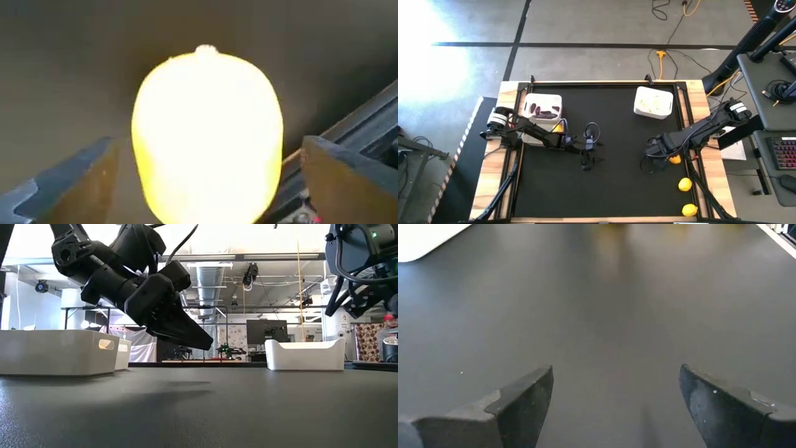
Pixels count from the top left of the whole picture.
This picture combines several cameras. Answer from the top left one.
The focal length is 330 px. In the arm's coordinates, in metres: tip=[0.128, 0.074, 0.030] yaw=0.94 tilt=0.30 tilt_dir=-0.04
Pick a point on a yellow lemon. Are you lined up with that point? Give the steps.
Yellow lemon: pixel (206, 140)
Where the gripper would land: (217, 157)
Gap right in the picture ≈ -0.005 m
Gap up in the picture ≈ 0.012 m
Picture right, in the arm's axes = (cos(yaw), sin(yaw)) = (cos(0.94), sin(0.94)) = (0.590, 0.808)
Picture up, in the arm's axes = (-sin(yaw), cos(yaw)) = (-0.808, 0.590)
Move = gap right * picture right + gap up * picture up = -0.005 * (0.590, 0.808) + 0.012 * (-0.808, 0.590) = (-0.013, 0.003) m
Goal = tip + move = (0.128, 0.074) + (-0.013, 0.003) = (0.115, 0.077) m
Distance to move = sqrt((-0.013)^2 + 0.003^2) = 0.013 m
Lined up (within 0.02 m)? 0.013 < 0.02, so yes
